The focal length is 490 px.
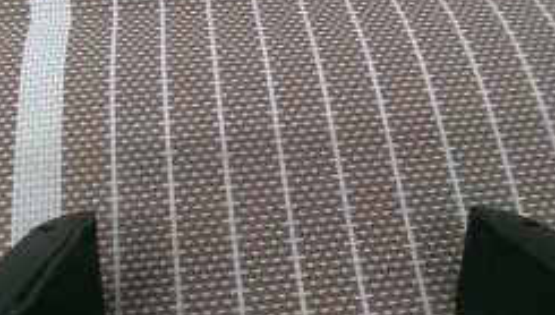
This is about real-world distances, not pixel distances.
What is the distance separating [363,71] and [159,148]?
0.183 ft

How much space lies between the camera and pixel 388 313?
11.3 centimetres

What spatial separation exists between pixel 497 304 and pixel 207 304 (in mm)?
60

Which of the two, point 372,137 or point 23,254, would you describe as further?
point 372,137

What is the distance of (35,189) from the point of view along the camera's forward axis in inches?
4.71

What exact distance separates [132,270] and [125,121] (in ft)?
0.130

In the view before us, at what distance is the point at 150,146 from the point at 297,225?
0.140 ft

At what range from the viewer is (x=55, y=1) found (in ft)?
0.501

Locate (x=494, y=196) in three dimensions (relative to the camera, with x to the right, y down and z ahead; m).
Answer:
(0.047, 0.009, 0.112)

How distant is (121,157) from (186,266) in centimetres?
3.3

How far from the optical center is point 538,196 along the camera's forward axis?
0.372 feet

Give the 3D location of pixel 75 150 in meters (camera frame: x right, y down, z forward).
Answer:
(-0.052, -0.002, 0.123)

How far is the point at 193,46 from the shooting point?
139mm

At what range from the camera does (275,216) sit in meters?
0.122

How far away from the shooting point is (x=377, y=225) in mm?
122

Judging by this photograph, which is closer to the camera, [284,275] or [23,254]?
[23,254]

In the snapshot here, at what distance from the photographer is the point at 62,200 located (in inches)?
4.67

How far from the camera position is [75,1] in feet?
0.503

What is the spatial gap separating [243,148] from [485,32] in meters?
0.077

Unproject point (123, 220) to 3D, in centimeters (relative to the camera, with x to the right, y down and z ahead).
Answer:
(-3.8, 1.6, 11.8)
